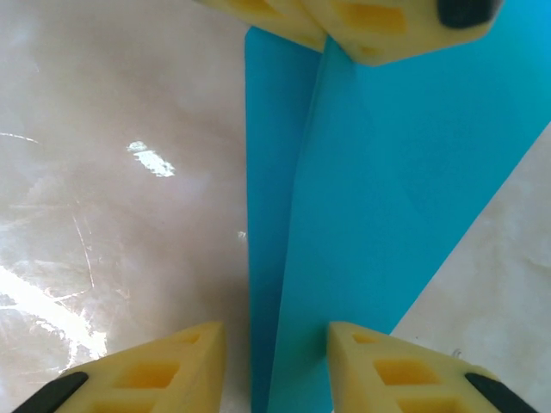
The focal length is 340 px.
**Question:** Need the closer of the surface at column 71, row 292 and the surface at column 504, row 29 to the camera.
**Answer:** The surface at column 71, row 292

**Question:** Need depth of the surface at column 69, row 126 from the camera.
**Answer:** 88 millimetres

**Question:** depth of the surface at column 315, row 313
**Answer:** 101 millimetres

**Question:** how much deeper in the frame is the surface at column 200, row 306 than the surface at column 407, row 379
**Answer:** 27 millimetres

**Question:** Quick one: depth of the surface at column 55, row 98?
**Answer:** 87 millimetres

